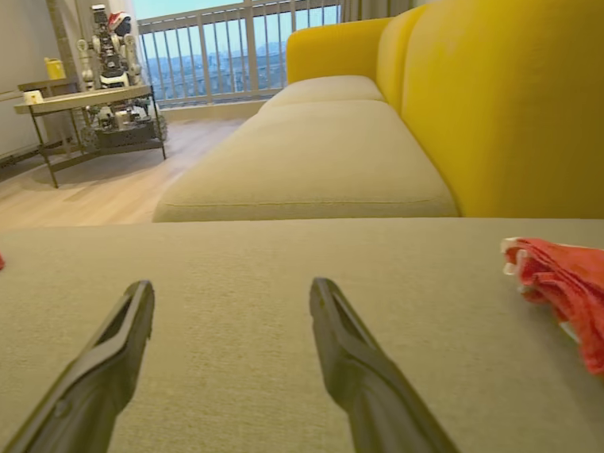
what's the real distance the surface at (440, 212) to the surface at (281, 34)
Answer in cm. Around 363.0 cm.
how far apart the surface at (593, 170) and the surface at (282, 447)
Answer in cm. ~58.9 cm
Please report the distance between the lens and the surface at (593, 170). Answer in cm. 60.5 cm, roughly.
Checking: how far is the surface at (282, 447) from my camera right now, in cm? About 21.8 cm from the camera.
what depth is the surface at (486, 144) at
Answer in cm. About 66.1 cm from the camera.
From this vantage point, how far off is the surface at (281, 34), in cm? It's 385.1 cm away.
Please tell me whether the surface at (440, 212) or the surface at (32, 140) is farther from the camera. I think the surface at (32, 140).
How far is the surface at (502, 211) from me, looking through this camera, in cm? It's about 65.8 cm away.
